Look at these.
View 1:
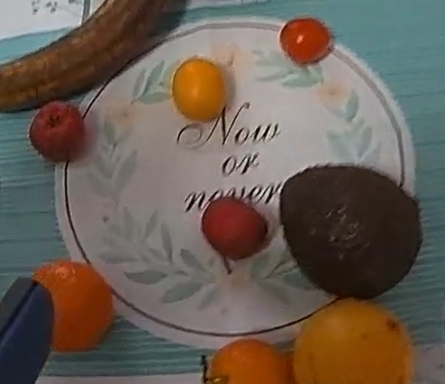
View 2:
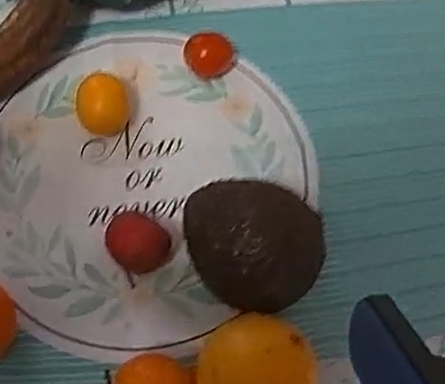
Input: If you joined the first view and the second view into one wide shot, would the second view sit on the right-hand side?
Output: yes
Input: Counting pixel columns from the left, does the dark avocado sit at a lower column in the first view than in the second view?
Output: no
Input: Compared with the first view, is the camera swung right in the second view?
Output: yes
